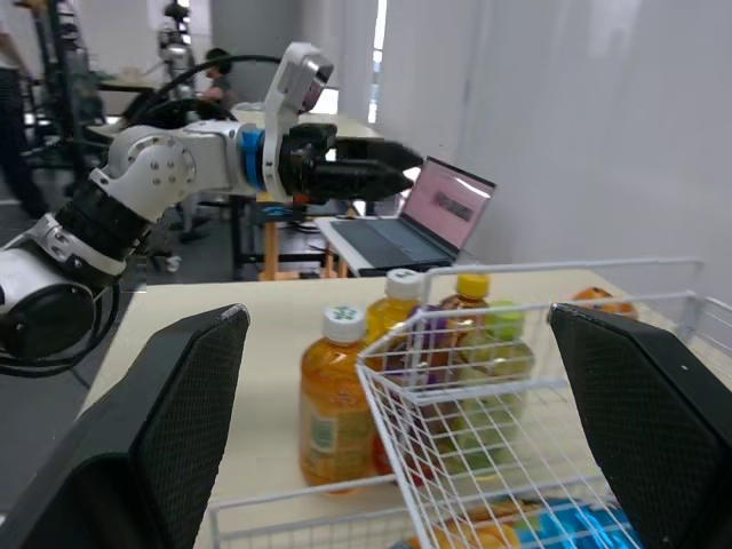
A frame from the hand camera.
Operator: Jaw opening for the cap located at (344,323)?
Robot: 0.031 m
